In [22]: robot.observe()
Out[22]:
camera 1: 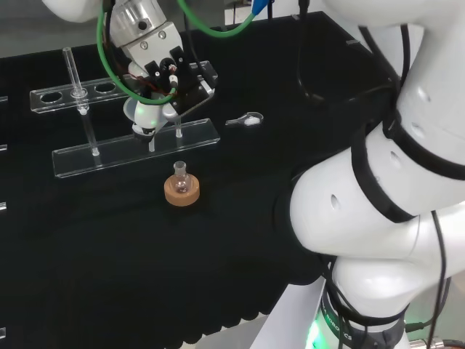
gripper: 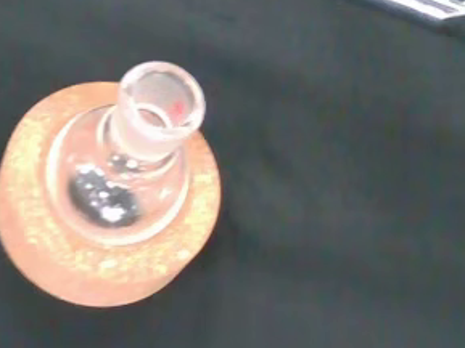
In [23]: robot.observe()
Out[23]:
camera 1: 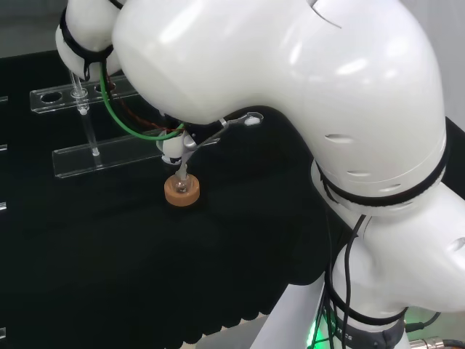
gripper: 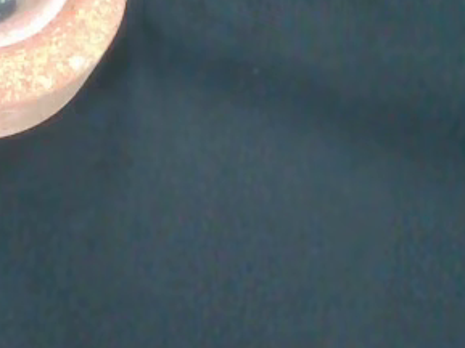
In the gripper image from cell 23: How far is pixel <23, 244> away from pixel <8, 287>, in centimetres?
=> approx. 1.2 centimetres
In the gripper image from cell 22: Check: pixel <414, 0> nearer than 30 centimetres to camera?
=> no
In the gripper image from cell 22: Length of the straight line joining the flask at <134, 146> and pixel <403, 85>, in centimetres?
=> approx. 18.1 centimetres
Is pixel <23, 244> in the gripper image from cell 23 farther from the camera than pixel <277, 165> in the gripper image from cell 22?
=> no
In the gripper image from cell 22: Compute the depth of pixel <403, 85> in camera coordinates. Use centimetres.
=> approx. 44.3 centimetres
